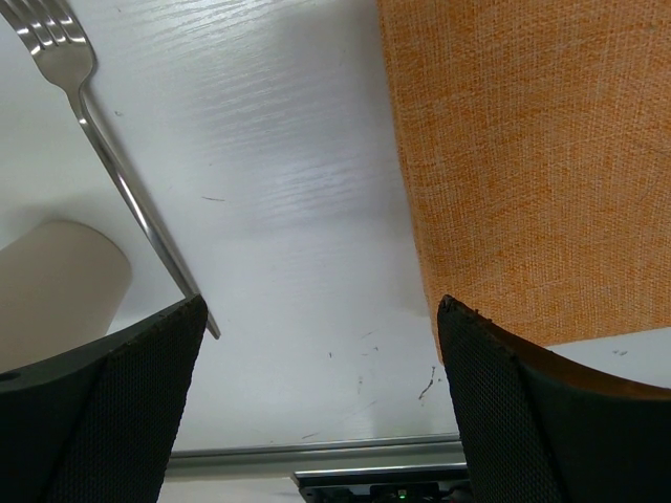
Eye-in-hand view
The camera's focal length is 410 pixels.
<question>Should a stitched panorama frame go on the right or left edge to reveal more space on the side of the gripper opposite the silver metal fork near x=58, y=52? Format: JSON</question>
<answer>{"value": "right"}</answer>
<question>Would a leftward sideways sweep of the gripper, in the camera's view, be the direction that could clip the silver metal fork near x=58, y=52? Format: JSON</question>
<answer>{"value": "yes"}</answer>
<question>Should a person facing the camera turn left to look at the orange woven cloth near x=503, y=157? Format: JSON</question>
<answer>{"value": "yes"}</answer>
